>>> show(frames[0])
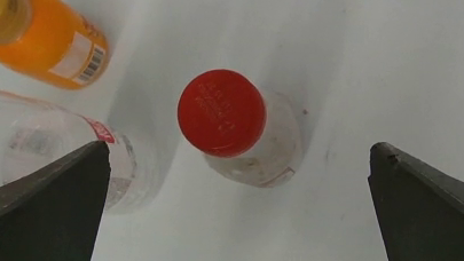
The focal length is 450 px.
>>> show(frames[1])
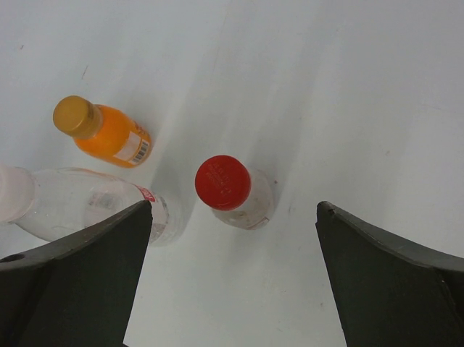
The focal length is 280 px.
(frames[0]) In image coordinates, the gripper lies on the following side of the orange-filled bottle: right.
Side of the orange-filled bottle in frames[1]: left.
